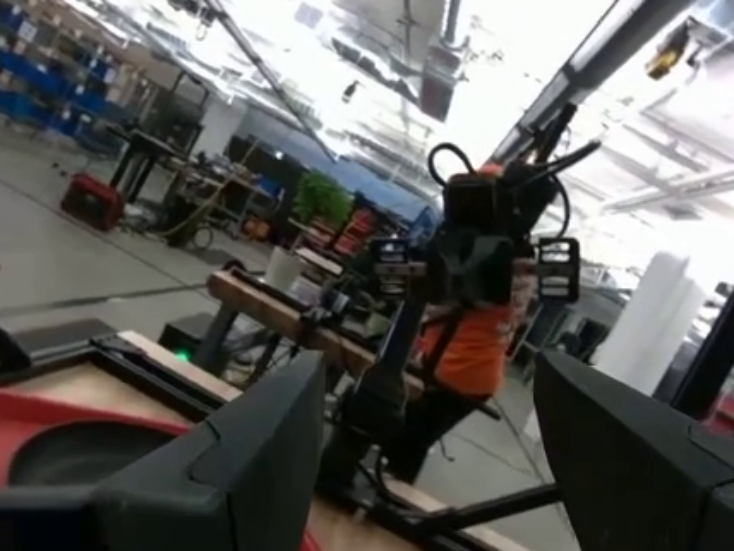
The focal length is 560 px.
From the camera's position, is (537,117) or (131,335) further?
(537,117)

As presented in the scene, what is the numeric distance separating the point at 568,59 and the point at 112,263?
11.798 ft

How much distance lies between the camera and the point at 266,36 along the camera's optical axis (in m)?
5.765

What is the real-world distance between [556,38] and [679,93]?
0.975 m

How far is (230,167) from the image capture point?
600.8 centimetres

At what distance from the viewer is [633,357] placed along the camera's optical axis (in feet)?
16.429

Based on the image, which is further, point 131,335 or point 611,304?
point 611,304

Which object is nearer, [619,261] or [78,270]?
[78,270]

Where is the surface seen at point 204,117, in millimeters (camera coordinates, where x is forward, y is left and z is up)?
(5891, 1698, 1657)

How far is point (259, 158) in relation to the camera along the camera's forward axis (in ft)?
19.786

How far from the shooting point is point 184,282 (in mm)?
4965

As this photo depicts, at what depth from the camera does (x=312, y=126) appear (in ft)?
19.529

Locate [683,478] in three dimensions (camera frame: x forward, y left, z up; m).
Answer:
(0.061, -0.036, -0.023)

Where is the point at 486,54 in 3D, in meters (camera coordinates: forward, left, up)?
(4.581, -0.992, 1.838)

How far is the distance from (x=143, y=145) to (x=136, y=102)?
457mm

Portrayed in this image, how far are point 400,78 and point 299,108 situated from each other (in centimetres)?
111.1

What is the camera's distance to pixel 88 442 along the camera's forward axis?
546 mm

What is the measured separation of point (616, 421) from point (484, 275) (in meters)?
0.389

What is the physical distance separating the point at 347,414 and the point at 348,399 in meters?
0.021

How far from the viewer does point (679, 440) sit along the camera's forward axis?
0.223 ft

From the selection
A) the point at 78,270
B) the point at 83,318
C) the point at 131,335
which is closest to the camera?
the point at 131,335

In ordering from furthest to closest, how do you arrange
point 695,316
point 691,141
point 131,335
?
point 695,316 > point 691,141 > point 131,335

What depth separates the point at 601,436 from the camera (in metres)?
0.078
